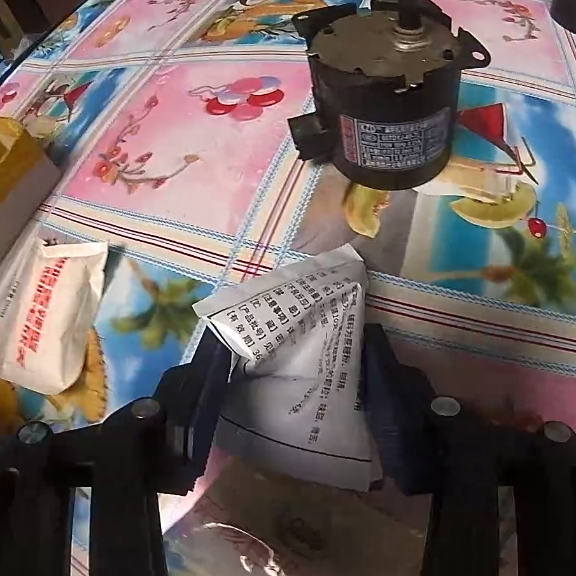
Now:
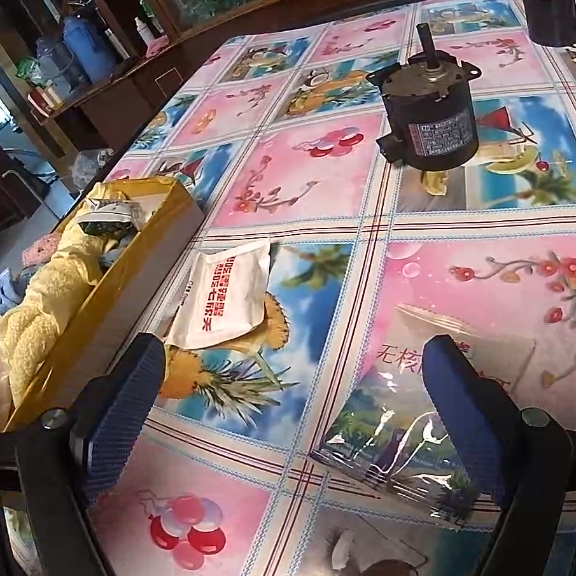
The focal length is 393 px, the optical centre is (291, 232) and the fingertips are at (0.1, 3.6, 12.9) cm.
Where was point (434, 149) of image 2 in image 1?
[375, 160]
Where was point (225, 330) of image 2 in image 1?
[37, 374]
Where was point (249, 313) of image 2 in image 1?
[64, 360]
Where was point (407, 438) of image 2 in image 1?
out of view
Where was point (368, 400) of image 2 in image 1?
[176, 557]
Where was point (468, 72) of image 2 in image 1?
[467, 51]
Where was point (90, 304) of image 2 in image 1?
out of view
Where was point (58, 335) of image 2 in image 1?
out of view
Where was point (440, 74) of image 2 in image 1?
[418, 42]
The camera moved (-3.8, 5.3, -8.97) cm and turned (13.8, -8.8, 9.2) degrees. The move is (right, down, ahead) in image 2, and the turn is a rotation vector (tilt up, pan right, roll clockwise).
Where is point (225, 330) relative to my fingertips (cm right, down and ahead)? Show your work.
In image 1: (37, 374)
Lens distortion: too large to triangulate
Depth: about 21.9 cm
Right of the camera: about -3.8 cm
Down from the camera: about 5.7 cm
From the fingertips = (right, down, depth) - fingertips = (-3.8, 5.7, 21.9) - (0.1, 3.6, 12.9) = (-3.9, 2.1, 9.0) cm
Is that point where the fingertips would close? no
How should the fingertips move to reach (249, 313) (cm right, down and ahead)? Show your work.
In image 1: (64, 360)
Lens distortion: too large to triangulate
Depth: about 22.1 cm
Right of the camera = (x - centre x) * depth / focal length = (249 - 291) * 22.1 / 393 = -2.4 cm
Down from the camera = (y - centre y) * depth / focal length = (313 - 232) * 22.1 / 393 = 4.6 cm
From the fingertips = (right, down, depth) - fingertips = (-2.4, 4.6, 22.1) - (0.1, 3.6, 12.9) = (-2.5, 1.0, 9.2) cm
Is that point where the fingertips would close? no
